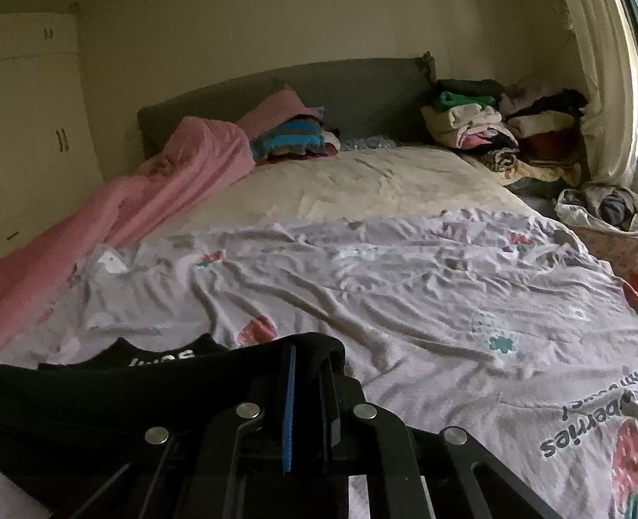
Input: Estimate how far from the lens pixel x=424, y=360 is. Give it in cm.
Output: 27.0 centimetres from the camera.
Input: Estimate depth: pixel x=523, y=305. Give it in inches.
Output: I'd say 12.4 inches.
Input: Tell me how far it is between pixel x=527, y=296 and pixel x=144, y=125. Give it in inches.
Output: approx 95.7 inches
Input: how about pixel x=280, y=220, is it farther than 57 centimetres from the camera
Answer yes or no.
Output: Yes.
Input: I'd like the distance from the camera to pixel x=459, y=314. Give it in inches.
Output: Looks like 12.8 inches.
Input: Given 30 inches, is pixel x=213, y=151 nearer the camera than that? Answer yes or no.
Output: No.
